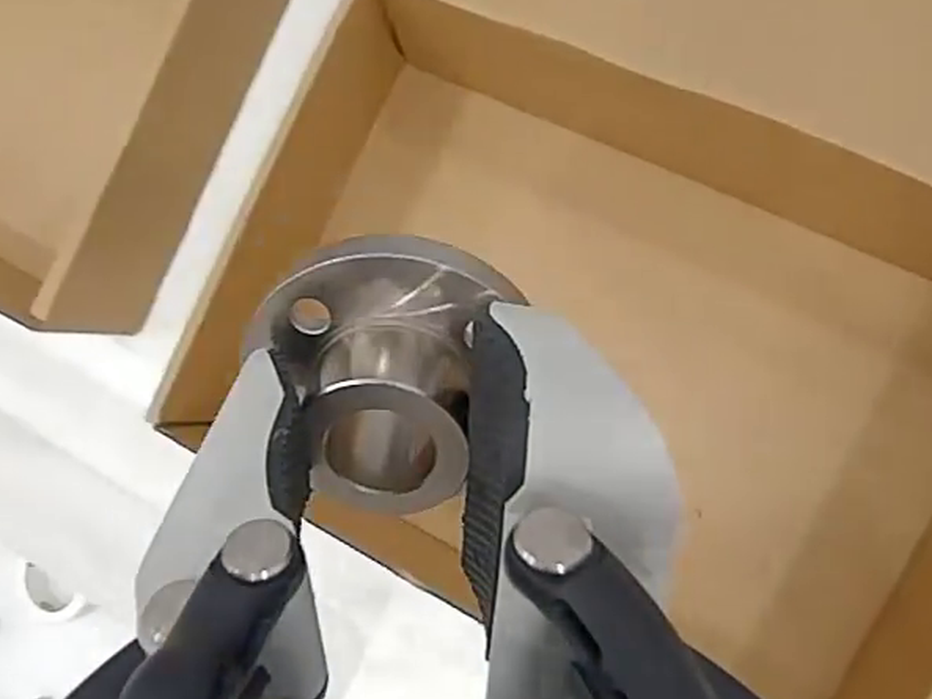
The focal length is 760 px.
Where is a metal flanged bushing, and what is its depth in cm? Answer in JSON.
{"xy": [368, 325], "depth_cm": 13.1}
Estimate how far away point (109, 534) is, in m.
0.412
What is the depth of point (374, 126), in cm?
38.2
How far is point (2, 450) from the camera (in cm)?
43.2
